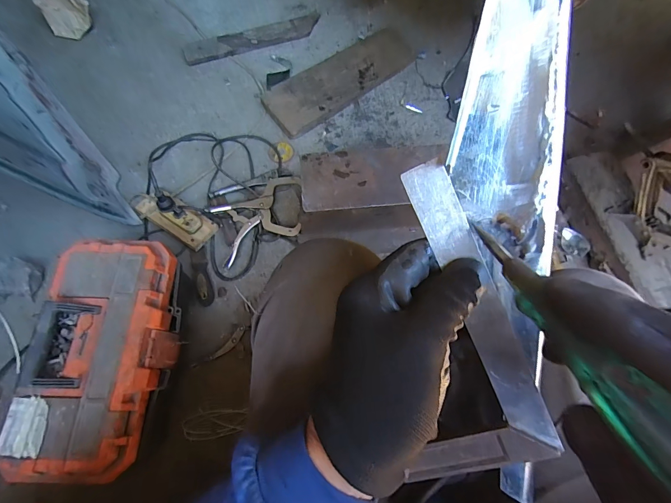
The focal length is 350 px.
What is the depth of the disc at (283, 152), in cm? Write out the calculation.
Edges: (268, 152), (294, 152)
True span ≈ 7.1 cm
Span in pixels = 294 − 268 = 26 px
Depth = focal length × true span / span in pixels = 350 × 7.1 / 26 = 95.6 cm
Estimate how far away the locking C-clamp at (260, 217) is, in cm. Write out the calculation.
Edges: (297, 177), (224, 268)
True span ≈ 28.8 cm
Span in pixels = √((297 − 224)² + (268 − 177)²) = 117 px
Depth = focal length × true span / span in pixels = 350 × 28.8 / 117 = 86.2 cm
